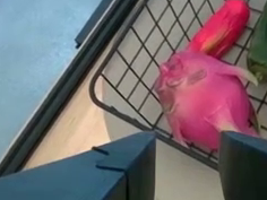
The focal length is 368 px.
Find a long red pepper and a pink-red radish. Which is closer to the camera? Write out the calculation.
Long red pepper: pixel (220, 26), depth ≈ 44.7 cm
Pink-red radish: pixel (207, 100), depth ≈ 35.0 cm
Comparison: 35.0 < 44.7
Answer: pink-red radish
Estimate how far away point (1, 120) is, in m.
1.472
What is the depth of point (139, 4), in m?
0.530
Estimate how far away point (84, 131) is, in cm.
46.5
